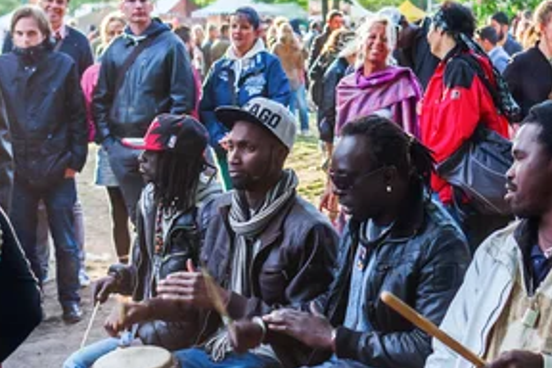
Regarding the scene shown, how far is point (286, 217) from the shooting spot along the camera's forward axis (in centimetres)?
443

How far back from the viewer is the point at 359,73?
755cm

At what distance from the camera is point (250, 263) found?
4469 mm

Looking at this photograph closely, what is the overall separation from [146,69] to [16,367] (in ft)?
7.35

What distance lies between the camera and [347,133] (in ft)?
13.1

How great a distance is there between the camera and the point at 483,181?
6.17 metres

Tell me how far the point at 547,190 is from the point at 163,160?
2101 millimetres

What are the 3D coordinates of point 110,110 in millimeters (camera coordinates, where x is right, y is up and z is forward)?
(-1147, 508, 8128)

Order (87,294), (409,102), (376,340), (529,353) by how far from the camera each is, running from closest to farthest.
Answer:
(529,353) < (376,340) < (409,102) < (87,294)

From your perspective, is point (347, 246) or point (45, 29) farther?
point (45, 29)

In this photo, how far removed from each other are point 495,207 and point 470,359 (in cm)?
328

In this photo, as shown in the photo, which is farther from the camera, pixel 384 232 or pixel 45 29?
pixel 45 29

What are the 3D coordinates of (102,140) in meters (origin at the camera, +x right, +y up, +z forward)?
(-1.21, 0.30, 8.15)

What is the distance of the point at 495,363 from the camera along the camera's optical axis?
283 cm

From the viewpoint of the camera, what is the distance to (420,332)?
378 centimetres

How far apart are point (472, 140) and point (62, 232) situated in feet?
9.96

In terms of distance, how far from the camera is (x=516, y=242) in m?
3.30

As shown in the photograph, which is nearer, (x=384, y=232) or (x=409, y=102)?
(x=384, y=232)

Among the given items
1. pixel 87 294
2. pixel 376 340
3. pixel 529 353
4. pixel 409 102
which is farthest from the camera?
pixel 87 294

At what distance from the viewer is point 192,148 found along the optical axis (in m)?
4.95

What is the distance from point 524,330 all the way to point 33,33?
525 cm

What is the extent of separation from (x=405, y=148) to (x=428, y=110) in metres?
2.54

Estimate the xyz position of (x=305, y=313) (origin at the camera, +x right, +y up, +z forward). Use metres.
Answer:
(0.10, -0.45, 3.97)
